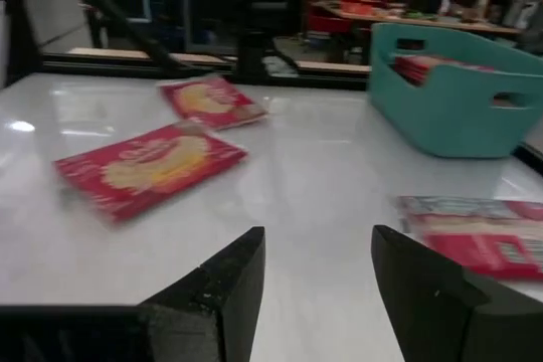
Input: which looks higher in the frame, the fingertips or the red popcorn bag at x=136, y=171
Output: The red popcorn bag at x=136, y=171.
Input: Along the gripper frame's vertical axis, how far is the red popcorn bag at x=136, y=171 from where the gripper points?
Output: 0.043 m down.
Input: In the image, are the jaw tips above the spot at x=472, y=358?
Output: Yes.
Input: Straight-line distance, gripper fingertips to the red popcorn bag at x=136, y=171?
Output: 0.254 m.
